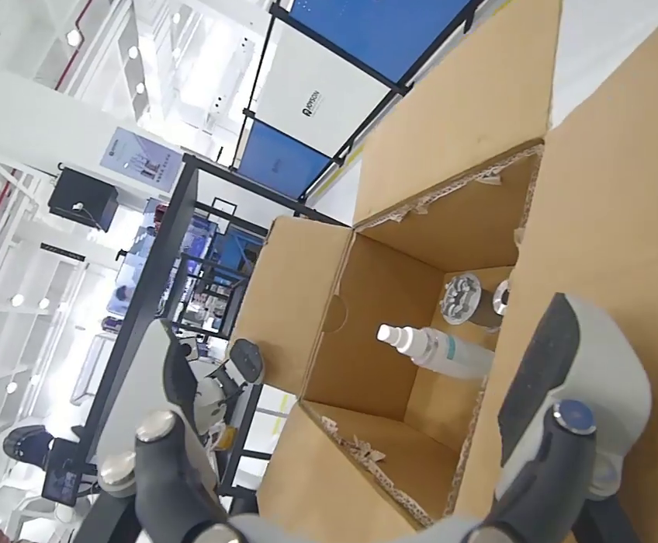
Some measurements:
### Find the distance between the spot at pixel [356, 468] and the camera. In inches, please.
11.1

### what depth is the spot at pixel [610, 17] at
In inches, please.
50.1

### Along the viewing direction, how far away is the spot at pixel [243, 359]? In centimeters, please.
47.2

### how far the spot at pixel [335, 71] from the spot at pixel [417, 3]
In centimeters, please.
94.3

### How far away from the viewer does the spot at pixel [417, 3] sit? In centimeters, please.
232.3

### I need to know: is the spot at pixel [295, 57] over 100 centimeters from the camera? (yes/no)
yes

